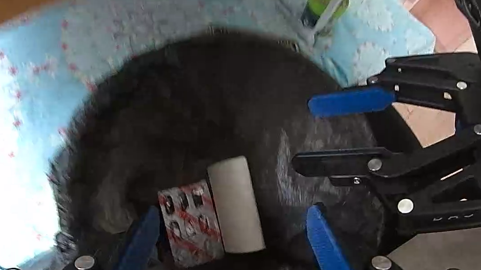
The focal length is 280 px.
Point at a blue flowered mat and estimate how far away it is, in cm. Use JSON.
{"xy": [2, 123], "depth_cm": 24.2}
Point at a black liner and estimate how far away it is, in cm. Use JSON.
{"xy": [207, 102], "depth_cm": 22.3}
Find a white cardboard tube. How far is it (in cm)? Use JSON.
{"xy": [234, 208], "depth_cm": 28.4}
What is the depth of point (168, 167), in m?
0.29
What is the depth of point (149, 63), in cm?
15.4
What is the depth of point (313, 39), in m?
0.46
